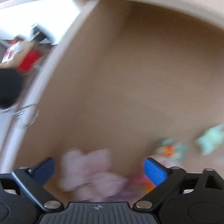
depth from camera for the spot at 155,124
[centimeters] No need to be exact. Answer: Approx. 23cm
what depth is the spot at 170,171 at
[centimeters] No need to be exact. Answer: Approx. 9cm
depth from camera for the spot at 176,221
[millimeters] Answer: Approx. 42mm
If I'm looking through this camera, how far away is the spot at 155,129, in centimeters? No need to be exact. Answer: Approx. 23cm
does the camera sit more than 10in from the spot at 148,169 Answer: No
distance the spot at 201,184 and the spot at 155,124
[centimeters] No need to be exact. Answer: Approx. 16cm
